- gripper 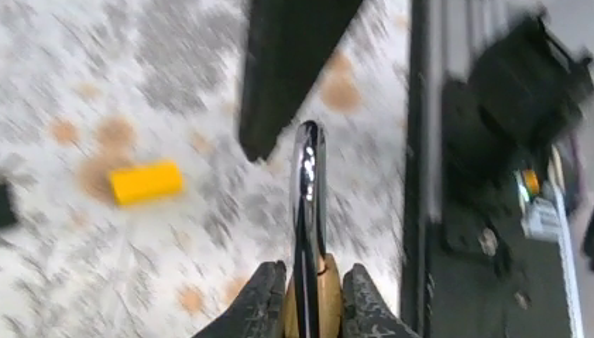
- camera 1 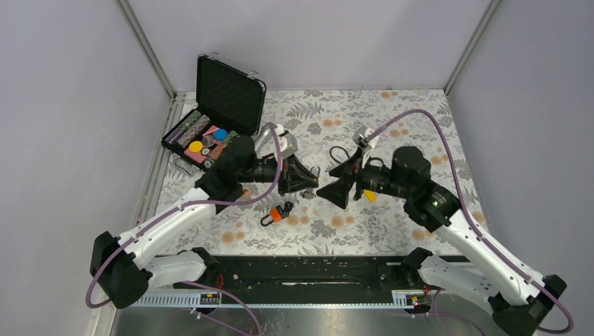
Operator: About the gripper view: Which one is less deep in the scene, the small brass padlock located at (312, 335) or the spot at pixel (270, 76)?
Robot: the small brass padlock located at (312, 335)
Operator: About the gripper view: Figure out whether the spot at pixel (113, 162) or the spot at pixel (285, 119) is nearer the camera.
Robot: the spot at pixel (285, 119)
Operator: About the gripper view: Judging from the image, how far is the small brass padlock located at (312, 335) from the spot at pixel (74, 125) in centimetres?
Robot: approximately 42.1 centimeters
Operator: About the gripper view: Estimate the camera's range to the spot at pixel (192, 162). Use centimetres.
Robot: approximately 49.2 centimeters
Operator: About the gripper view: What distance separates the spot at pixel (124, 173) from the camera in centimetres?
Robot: approximately 46.0 centimeters
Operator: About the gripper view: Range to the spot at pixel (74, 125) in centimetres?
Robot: approximately 49.3 centimeters
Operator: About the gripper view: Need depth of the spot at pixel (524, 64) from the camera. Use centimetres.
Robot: approximately 42.6 centimeters
